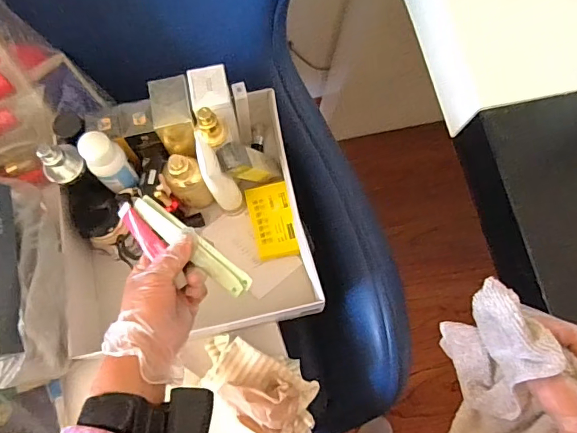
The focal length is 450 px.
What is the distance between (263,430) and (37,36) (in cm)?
56.5

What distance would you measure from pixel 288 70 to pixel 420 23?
188 millimetres

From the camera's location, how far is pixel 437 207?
1.237 metres

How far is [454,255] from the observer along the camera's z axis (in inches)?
48.67

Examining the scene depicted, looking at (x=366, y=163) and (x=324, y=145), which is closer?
(x=324, y=145)

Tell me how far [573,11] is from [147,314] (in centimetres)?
129.5

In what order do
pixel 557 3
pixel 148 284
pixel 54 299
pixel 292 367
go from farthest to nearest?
pixel 557 3 → pixel 292 367 → pixel 54 299 → pixel 148 284

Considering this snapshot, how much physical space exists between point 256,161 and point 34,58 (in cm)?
30.9

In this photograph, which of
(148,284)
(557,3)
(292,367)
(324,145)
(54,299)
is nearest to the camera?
(148,284)

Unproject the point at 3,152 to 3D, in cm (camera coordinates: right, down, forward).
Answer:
(-40.0, -8.9, 62.2)

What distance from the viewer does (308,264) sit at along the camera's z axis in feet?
1.794

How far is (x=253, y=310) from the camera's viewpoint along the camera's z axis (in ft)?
2.029

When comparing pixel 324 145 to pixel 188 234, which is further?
pixel 324 145

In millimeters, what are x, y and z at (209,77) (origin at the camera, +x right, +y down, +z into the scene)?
(-94, -165, 539)

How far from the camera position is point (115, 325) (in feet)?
1.242

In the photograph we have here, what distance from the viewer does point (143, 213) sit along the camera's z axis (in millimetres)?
422

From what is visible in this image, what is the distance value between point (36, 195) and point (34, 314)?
161mm

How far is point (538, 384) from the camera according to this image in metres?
0.279

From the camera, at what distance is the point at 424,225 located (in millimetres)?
1278

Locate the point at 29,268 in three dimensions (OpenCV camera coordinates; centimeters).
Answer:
(-28.0, 5.7, 47.7)

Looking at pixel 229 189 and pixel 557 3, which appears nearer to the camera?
pixel 229 189

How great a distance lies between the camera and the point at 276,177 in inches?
24.84

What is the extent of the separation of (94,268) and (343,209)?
1.201ft
